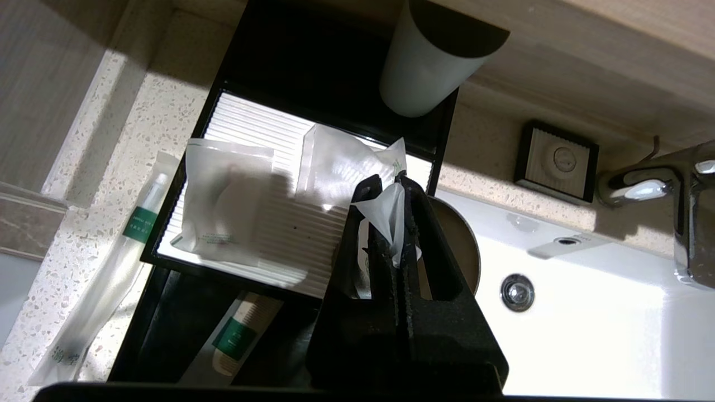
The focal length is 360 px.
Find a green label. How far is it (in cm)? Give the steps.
Location: (142, 219)
Edge pixels: (133, 239), (146, 209)
Apparent size = sqrt((146 - 133)**2 + (239 - 209)**2) = 33 px
True size ~ 2.8 cm
Depth = focal length * true size / apparent size = 360 * 2.8 / 33 = 30.5 cm
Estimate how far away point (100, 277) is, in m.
0.313
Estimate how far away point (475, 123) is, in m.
0.430
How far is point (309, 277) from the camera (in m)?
0.296
